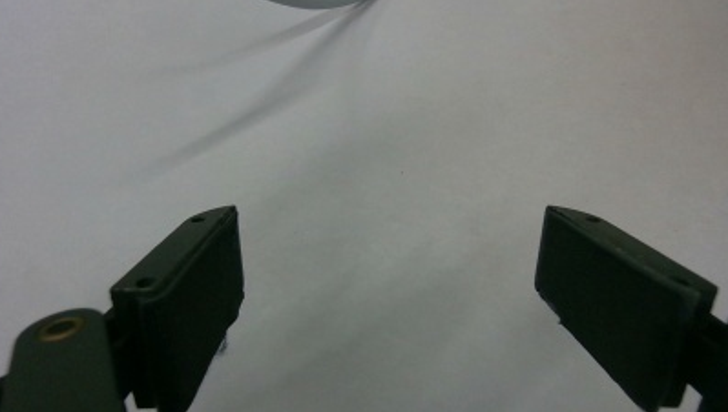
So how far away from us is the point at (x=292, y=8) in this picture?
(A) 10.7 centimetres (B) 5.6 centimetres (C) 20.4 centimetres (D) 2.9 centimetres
(C) 20.4 centimetres

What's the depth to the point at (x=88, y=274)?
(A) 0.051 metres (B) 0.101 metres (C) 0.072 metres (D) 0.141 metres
(D) 0.141 metres

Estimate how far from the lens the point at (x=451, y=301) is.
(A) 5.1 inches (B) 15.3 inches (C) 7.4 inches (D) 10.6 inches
(A) 5.1 inches

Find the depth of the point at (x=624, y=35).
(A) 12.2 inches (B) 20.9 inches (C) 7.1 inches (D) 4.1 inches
(C) 7.1 inches

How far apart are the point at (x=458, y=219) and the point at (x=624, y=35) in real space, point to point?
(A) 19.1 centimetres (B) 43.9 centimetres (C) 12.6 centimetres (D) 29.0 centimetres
(C) 12.6 centimetres

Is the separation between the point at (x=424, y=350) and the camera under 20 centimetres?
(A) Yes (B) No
(A) Yes

